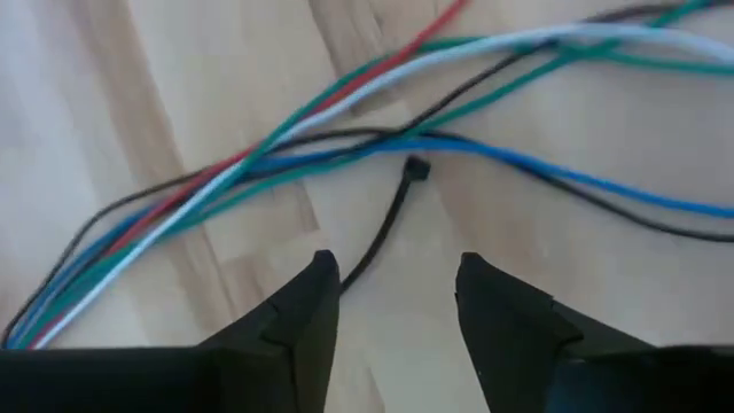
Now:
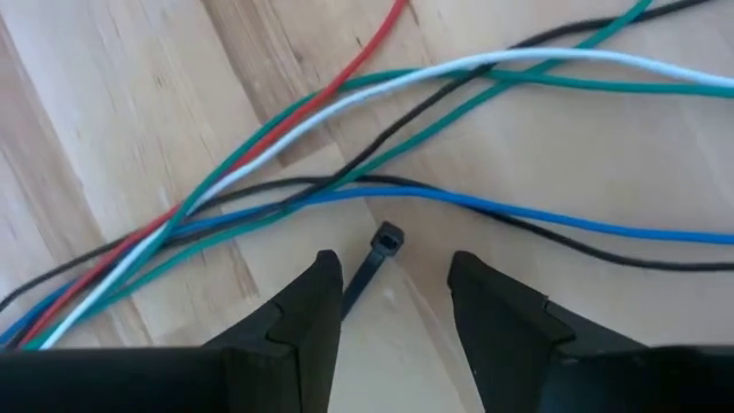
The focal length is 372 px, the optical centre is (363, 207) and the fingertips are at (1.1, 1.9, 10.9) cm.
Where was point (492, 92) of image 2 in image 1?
[557, 63]
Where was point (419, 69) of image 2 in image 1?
[491, 37]
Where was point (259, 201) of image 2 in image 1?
[329, 147]
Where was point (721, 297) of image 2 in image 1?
out of view
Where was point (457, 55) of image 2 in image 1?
[528, 26]
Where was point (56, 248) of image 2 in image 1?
[140, 174]
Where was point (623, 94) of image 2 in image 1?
[681, 74]
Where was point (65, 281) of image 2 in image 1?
[146, 206]
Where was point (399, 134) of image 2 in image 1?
[464, 96]
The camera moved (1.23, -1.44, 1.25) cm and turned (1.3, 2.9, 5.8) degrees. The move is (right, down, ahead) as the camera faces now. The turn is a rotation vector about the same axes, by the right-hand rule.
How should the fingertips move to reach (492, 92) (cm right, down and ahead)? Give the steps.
In image 1: (557, 63)
Lens distortion: small
Corrected for the turn = (557, 63) rotated by (-1.3, -2.9, -5.8) degrees = (518, 59)
Shift in y = 59 - 92 = -33 px
Pixels from centre = 59 - 207 = -148 px
Depth = (focal length × move down - pixels from centre × move ahead) / shift = (372 × (-1.44) - (-148) × 1.25) / (-33) = (-535.68 - (-185)) / (-33) = -350.68 / (-33) = 10.6 cm
Right of the camera = (x - centre x) × depth / focal length = (492 - 363) × 10.6 / 372 = 3.7 cm
Down from the camera = (y - centre y) × depth / focal length = (92 - 207) × 10.6 / 372 = -3.3 cm
From the fingertips = (right, down, depth) - fingertips = (3.7, -3.3, 10.6) - (1.1, 1.9, 10.9) = (2.6, -5.2, -0.3) cm
Would the fingertips close on that exact spot? no
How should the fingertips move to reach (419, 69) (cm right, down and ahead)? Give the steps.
In image 1: (491, 37)
Lens distortion: small
Corrected for the turn = (491, 37) rotated by (-1.3, -2.9, -5.8) degrees = (452, 39)
Shift in x = 452 - 419 = 33 px
Pixels from centre = 452 - 363 = 89 px
Depth = (focal length × move right - pixels from centre × move ahead) / shift = (372 × 1.23 - 89 × 1.25) / 33 = (457.56 - 111.25) / 33 = 346.31 / 33 = 10.5 cm
Right of the camera = (x - centre x) × depth / focal length = (419 - 363) × 10.5 / 372 = 1.6 cm
Down from the camera = (y - centre y) × depth / focal length = (69 - 207) × 10.5 / 372 = -3.9 cm
From the fingertips = (right, down, depth) - fingertips = (1.6, -3.9, 10.5) - (1.1, 1.9, 10.9) = (0.5, -5.8, -0.4) cm
Would the fingertips close on that exact spot? no
